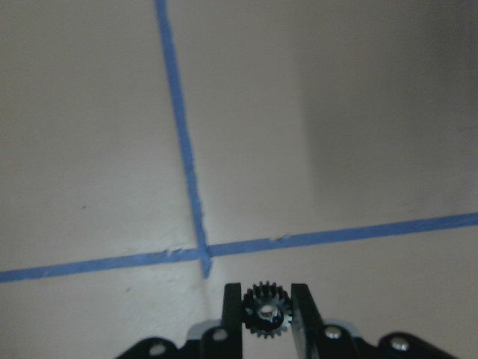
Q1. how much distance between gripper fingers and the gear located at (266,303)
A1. Around 1.0 centimetres

